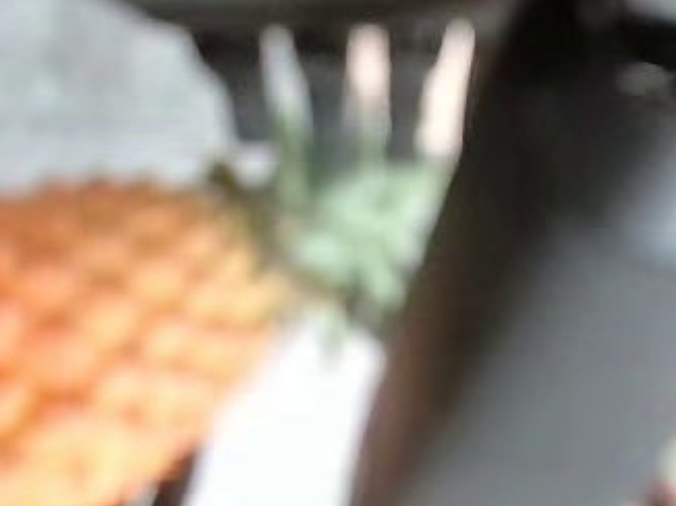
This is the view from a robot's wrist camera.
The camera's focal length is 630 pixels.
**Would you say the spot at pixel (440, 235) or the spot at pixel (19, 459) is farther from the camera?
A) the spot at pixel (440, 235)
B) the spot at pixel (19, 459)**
B)

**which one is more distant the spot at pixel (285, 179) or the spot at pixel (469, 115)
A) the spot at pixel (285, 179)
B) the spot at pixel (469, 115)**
A)

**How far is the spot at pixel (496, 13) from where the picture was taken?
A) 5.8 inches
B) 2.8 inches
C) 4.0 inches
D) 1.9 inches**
B)

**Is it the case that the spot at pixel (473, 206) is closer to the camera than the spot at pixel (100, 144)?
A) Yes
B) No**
A)

